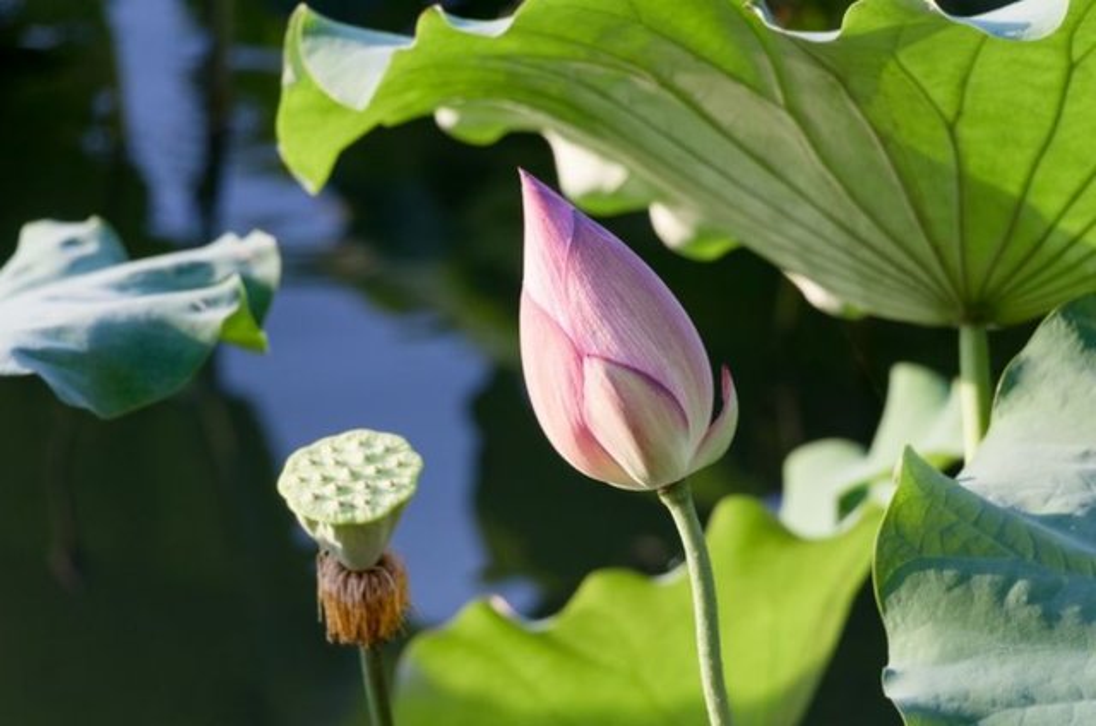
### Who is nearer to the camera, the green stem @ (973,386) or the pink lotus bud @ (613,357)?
pink lotus bud

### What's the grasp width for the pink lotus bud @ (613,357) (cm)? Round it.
6

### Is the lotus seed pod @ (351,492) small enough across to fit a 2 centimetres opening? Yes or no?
No.

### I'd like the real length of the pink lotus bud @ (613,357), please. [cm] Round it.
11

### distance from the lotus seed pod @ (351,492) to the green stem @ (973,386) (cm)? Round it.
32

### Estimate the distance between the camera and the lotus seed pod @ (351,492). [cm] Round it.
100

